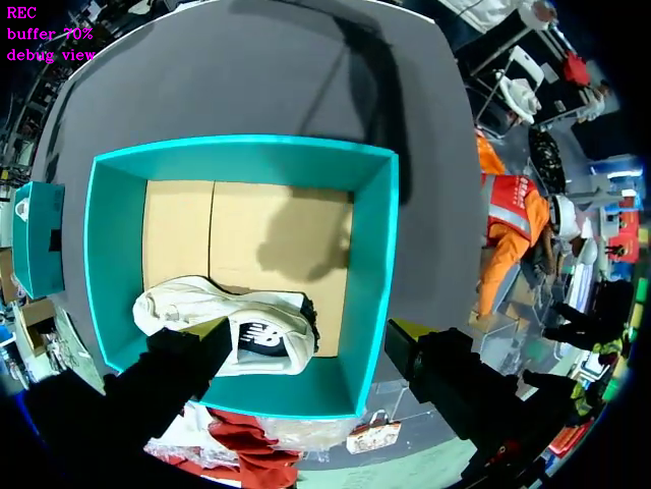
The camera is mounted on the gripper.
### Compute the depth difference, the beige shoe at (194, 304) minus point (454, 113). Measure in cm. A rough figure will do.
-9 centimetres.

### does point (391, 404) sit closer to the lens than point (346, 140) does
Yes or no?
No.

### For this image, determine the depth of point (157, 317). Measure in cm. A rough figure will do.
22 centimetres.

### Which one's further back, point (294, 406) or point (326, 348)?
Point (326, 348).

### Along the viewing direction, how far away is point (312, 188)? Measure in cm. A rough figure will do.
30 centimetres.

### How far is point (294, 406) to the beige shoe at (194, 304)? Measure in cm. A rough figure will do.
18 centimetres.

